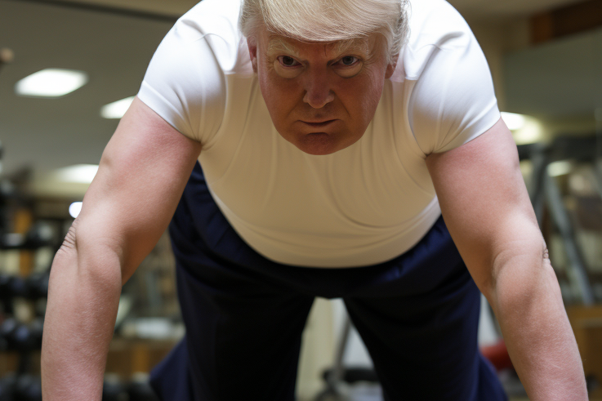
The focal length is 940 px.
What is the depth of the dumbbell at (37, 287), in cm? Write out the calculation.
Opposite edges: (37, 274), (37, 298)
True span ≈ 9.6 cm
Span in pixels = 298 − 274 = 24 px
Distance = focal length × true span / span in pixels = 940 × 9.6 / 24 = 376.0 cm
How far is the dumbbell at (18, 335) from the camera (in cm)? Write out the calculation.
Opposite edges: (1, 330), (40, 330)
True span ≈ 15.5 cm
Span in pixels = 40 − 1 = 39 px
Distance = focal length × true span / span in pixels = 940 × 15.5 / 39 = 373.6 cm
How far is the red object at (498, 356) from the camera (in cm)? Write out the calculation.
Opposite edges: (500, 339), (511, 369)
True span ≈ 12.5 cm
Span in pixels = √((511 − 500)² + (369 − 339)²) = 32 px
Distance = focal length × true span / span in pixels = 940 × 12.5 / 32 = 367.2 cm
